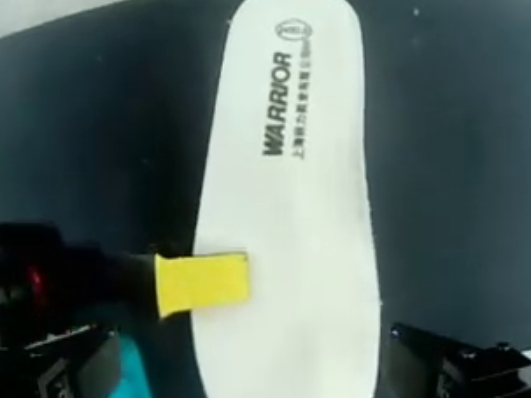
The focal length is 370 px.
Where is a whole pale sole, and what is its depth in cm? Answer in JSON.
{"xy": [286, 228], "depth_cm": 15.7}
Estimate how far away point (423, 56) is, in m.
0.272
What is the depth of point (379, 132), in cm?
28.9
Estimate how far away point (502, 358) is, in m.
0.065
